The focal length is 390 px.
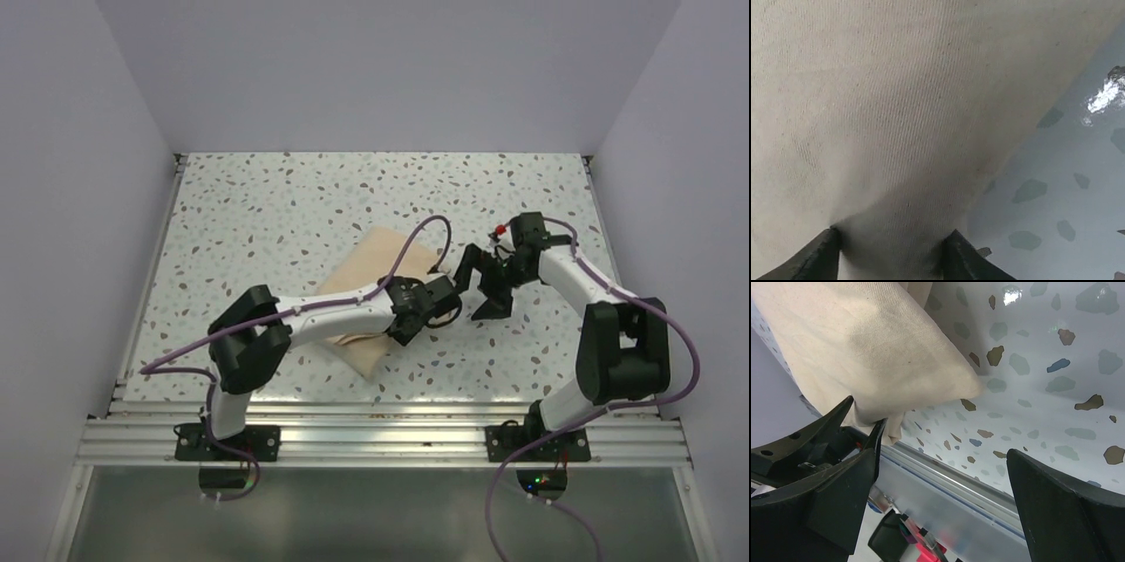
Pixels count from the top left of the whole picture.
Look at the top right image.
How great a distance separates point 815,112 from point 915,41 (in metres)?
0.04

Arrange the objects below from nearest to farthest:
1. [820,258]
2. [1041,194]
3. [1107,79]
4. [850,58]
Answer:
[820,258] < [850,58] < [1107,79] < [1041,194]

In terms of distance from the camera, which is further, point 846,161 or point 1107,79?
point 1107,79

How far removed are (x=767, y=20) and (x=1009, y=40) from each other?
8.5 centimetres

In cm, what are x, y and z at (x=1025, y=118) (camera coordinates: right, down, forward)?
(3.3, -0.8, 15.2)

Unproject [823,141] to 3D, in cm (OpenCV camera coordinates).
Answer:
(-4.2, 0.0, 13.9)

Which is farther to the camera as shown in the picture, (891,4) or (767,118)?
(767,118)

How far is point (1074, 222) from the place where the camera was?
18.2cm

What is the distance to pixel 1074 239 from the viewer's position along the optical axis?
7.28 inches

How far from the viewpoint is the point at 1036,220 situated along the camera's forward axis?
0.19 metres

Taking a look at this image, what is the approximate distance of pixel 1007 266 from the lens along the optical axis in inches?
7.83

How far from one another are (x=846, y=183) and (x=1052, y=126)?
0.09 metres

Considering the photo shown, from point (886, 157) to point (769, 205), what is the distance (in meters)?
0.06

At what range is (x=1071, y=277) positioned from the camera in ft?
0.63

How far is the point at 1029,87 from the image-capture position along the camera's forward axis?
0.467ft

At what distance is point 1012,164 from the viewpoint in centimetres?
18.1

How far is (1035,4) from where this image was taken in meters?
0.13
